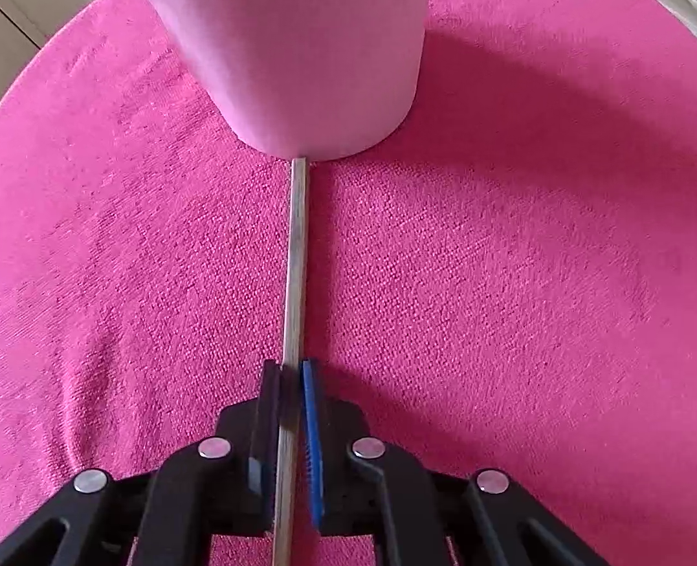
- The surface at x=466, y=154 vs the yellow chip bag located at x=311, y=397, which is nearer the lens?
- No yellow chip bag in view.
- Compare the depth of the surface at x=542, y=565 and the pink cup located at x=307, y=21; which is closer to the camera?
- The surface at x=542, y=565.
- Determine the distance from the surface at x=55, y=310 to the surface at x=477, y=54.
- 20.6cm.
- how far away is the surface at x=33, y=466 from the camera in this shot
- 11.8cm.
